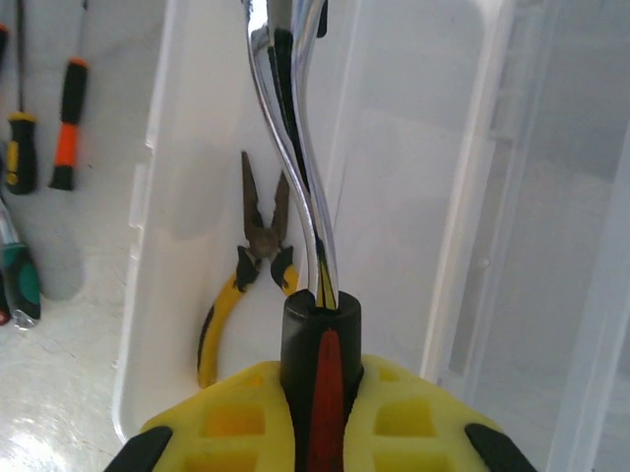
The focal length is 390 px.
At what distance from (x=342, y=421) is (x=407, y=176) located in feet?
0.57

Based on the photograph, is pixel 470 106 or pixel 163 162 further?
pixel 470 106

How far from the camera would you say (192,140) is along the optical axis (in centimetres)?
21.0

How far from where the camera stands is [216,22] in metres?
0.21

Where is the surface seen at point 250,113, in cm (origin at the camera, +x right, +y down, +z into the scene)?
(-3.8, -7.9, 24.7)

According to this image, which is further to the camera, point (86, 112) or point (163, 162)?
point (86, 112)

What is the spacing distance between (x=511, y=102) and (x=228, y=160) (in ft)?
0.56

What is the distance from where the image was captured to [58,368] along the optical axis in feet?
0.98

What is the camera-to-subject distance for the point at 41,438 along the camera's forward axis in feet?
1.00

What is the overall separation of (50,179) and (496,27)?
0.31 meters

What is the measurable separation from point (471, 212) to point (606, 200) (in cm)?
6.7

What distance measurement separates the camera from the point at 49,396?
0.991 ft

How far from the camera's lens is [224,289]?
0.25 meters

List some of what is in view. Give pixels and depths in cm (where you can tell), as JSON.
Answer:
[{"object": "case", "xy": [148, 246], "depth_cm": 19.3}, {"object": "chrome ratchet", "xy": [295, 187]}]

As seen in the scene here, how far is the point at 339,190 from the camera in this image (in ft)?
0.77

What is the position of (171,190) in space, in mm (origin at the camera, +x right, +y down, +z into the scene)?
(-72, -25, 202)

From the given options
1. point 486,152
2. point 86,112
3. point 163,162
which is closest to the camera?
point 163,162

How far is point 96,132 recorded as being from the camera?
281 millimetres
